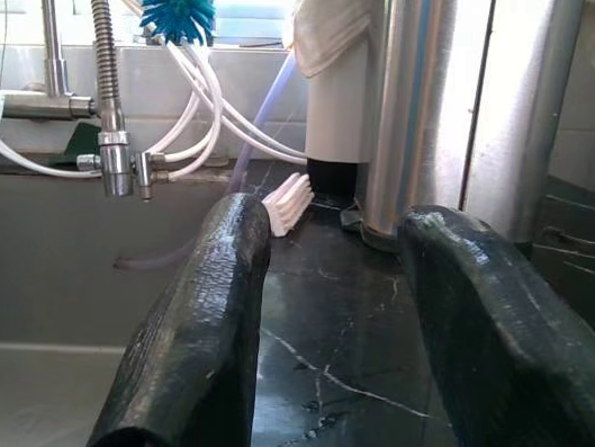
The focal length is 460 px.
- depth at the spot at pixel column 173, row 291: 6.4 centimetres
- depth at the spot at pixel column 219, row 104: 39.3 centimetres
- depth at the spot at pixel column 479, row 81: 27.3 centimetres
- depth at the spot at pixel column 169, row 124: 50.8 centimetres
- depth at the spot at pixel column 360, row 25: 35.7 centimetres
